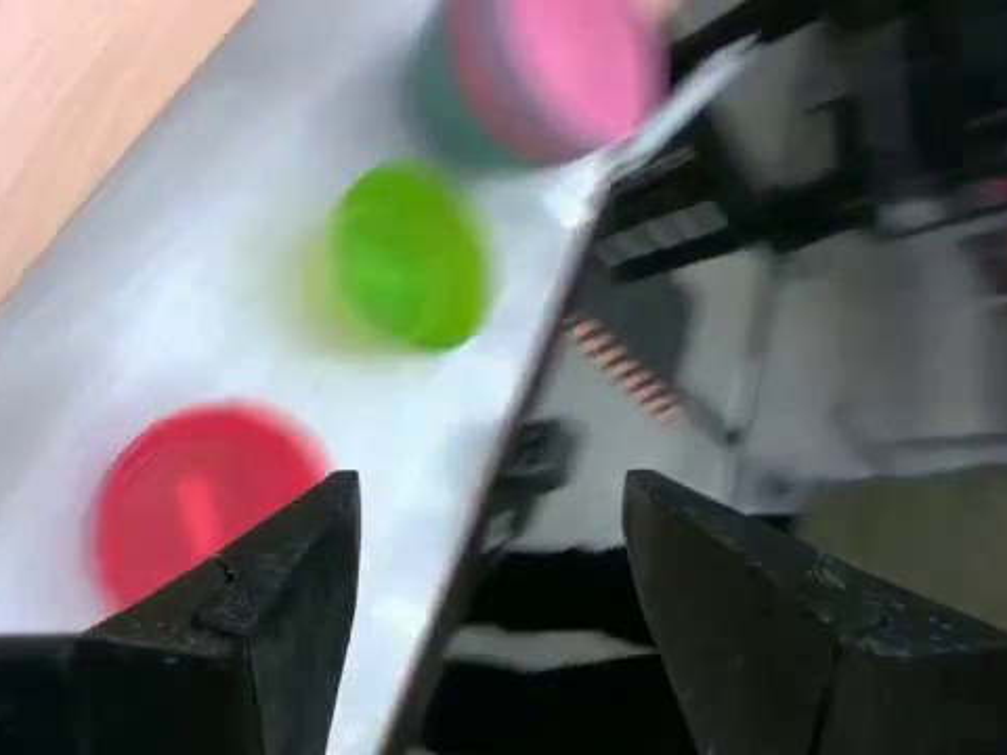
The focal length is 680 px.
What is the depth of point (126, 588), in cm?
33.3
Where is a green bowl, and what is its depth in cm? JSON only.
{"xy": [410, 250], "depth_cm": 47.8}
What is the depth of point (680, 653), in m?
0.087
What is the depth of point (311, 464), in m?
0.369
